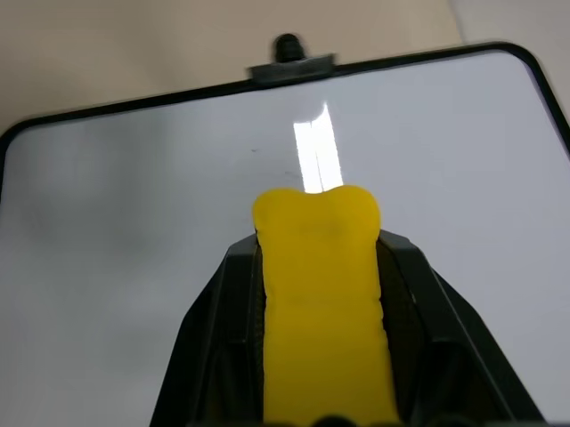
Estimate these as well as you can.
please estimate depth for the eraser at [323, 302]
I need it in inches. 3.1
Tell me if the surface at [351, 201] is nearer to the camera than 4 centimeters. no
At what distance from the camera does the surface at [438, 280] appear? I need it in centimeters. 7.0
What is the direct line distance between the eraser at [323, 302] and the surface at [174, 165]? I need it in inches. 3.0
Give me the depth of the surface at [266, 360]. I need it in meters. 0.071
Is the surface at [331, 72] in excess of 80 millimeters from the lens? yes
